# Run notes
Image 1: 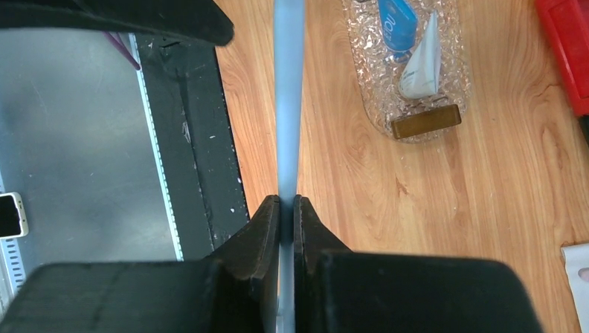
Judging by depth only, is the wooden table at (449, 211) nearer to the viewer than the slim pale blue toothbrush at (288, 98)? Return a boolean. False
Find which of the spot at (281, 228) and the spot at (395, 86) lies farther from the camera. The spot at (395, 86).
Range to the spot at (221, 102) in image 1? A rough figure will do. 0.43 m.
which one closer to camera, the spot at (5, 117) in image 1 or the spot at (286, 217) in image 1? The spot at (286, 217) in image 1.
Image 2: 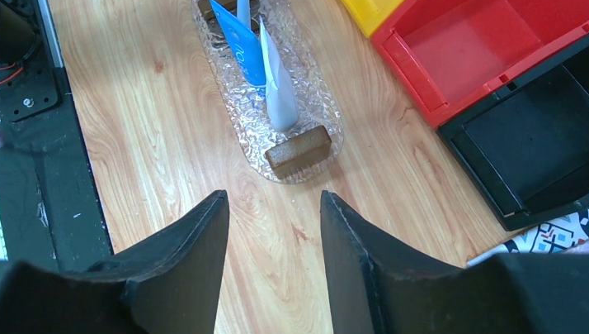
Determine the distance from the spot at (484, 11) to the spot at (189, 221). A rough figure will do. 0.44 m.
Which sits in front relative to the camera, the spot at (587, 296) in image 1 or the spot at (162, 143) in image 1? The spot at (587, 296) in image 1.
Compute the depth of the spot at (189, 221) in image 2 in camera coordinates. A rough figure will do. 0.11 m.
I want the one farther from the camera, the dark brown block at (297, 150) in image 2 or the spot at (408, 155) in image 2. The spot at (408, 155) in image 2.
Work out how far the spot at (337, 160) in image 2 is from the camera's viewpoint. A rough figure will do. 0.40 m.
